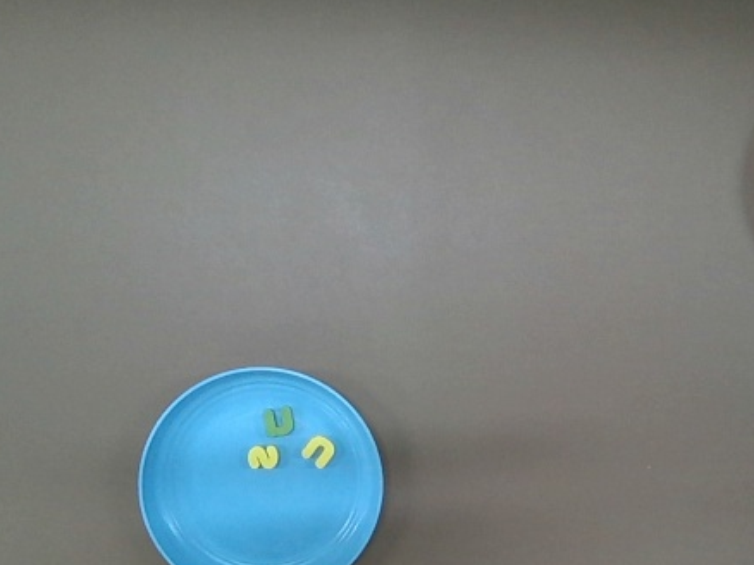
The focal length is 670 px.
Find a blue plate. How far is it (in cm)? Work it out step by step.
Position in the image: (257, 531)
Endpoints: (140, 485), (383, 485)
Span in pixels = 383 - 140 = 243 px
Physical span ~ 19.8 cm
Depth = focal length * physical span / span in pixels = 670 * 19.8 / 243 = 54.6 cm
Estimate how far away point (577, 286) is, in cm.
58.1
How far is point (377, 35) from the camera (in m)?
0.550
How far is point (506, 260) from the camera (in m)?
0.574
